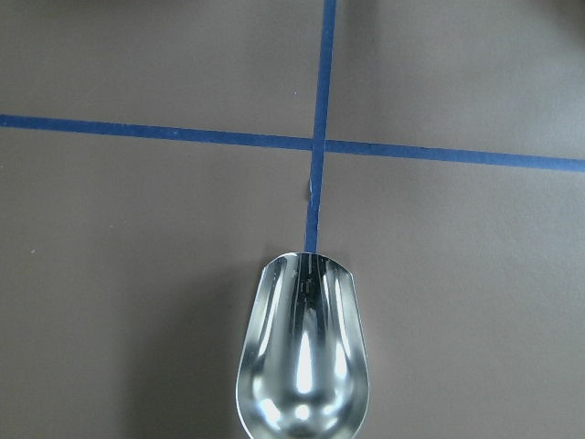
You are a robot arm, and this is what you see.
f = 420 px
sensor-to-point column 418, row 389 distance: 0.345 meters.
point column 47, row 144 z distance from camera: 0.344 meters.
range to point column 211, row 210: 0.345 meters.
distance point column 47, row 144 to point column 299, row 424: 0.297 meters.
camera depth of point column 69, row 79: 0.345 meters.
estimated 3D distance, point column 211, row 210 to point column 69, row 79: 0.159 meters.
